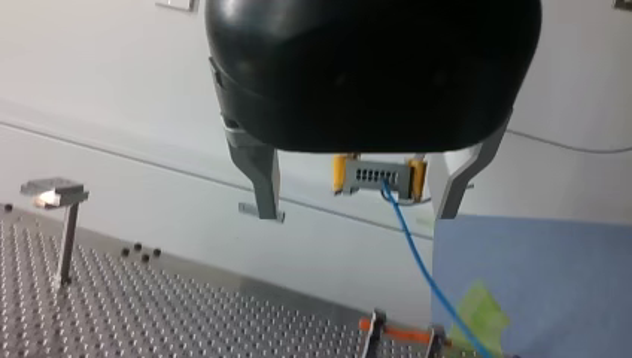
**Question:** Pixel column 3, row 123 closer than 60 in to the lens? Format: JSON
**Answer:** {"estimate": true}

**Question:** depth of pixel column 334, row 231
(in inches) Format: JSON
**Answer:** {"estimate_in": 42.3}

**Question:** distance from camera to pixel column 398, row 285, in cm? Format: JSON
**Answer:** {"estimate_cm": 105.8}

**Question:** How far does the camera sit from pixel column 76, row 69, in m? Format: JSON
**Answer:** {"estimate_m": 1.175}

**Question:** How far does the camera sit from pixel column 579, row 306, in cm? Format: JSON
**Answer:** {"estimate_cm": 80.6}

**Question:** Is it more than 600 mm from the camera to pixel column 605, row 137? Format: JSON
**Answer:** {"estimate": true}

